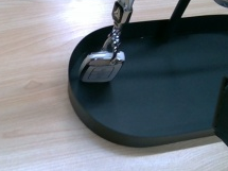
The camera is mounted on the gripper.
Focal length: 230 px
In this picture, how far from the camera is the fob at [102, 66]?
23.0 cm
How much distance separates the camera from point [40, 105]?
25.3 cm
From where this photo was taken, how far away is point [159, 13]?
38.0 cm
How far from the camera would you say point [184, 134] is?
23.2 cm
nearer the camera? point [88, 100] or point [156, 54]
point [88, 100]
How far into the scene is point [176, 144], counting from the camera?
25.6 cm
